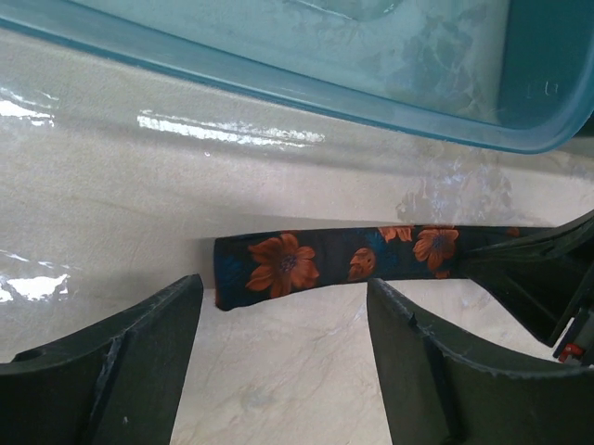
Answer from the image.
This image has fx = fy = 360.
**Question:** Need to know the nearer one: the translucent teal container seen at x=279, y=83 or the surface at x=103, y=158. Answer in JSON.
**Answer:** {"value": "translucent teal container seen at x=279, y=83"}

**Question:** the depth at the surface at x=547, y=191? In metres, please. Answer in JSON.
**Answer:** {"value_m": 0.331}

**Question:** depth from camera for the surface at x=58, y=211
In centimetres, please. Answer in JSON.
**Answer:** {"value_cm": 15.9}

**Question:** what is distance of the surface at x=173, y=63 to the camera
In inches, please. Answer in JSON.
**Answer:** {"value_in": 4.0}

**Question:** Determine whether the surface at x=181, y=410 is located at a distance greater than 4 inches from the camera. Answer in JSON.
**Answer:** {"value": true}

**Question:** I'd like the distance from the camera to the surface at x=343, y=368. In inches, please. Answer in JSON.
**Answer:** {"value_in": 9.6}

